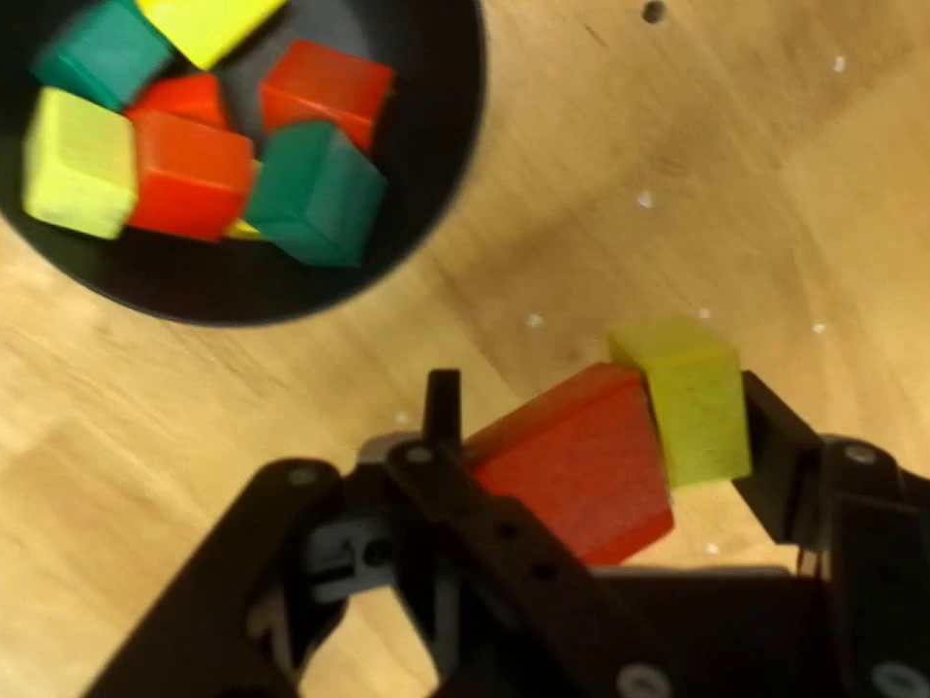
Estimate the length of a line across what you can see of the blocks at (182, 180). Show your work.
Physical size ~ 4.4 cm
Endpoints: (173, 236), (194, 119)
Size in pixels = sqrt((194 - 173)**2 + (236 - 119)**2) = 119 px
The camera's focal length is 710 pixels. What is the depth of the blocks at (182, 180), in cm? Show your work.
Distance = focal length * physical size / size in pixels = 710 * 4.4 / 119 = 26.3 cm
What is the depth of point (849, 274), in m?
0.337
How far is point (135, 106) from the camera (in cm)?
25.5
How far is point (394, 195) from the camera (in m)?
0.278
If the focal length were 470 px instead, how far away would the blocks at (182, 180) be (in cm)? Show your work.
Distance = focal length * physical size / size in pixels = 470 * 4.4 / 119 = 17.4 cm
